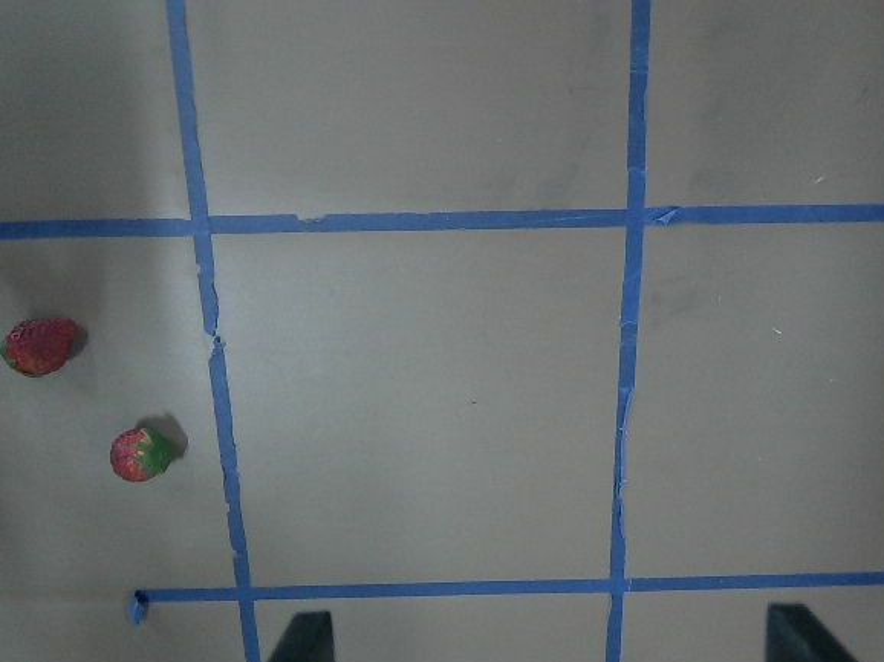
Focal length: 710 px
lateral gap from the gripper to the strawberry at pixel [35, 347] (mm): 262 left
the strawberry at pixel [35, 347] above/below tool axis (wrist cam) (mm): 46 up
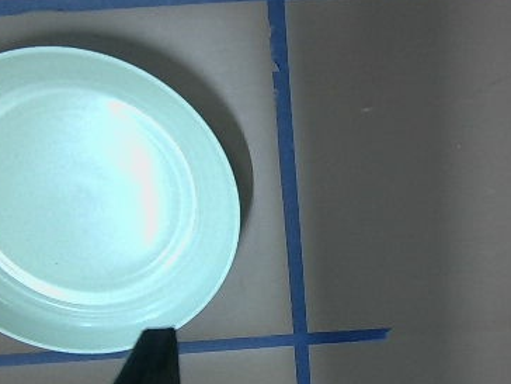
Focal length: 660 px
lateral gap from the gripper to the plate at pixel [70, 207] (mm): 175 left
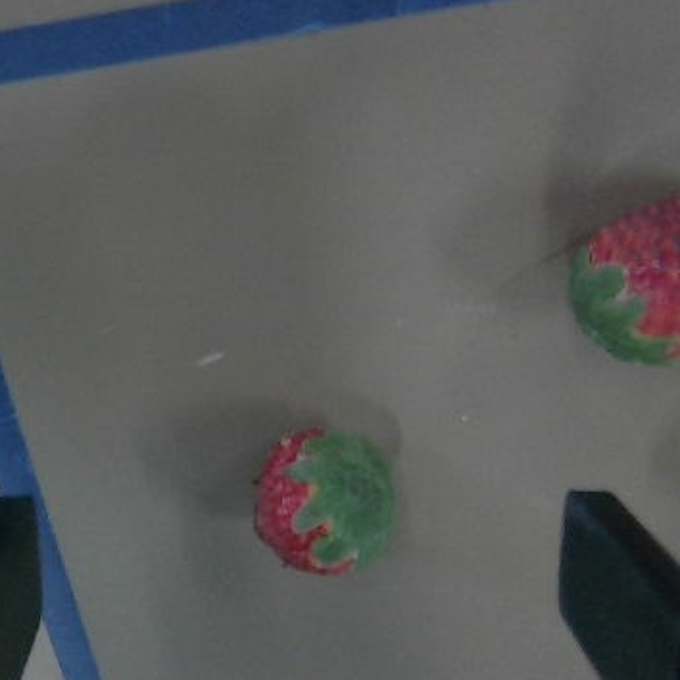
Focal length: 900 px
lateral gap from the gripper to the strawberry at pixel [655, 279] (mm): 68 right
